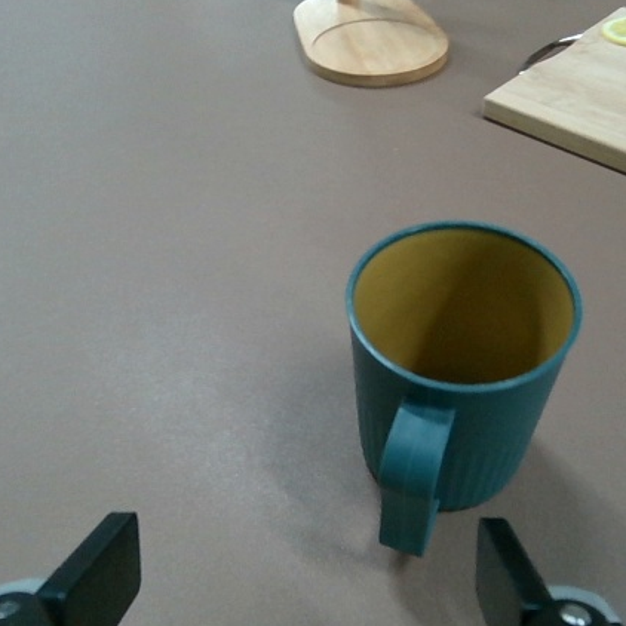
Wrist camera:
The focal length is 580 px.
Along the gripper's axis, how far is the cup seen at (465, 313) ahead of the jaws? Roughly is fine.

approx. 0.10 m

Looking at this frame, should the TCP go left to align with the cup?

no

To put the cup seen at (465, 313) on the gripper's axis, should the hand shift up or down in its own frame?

up

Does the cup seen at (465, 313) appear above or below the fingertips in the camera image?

above

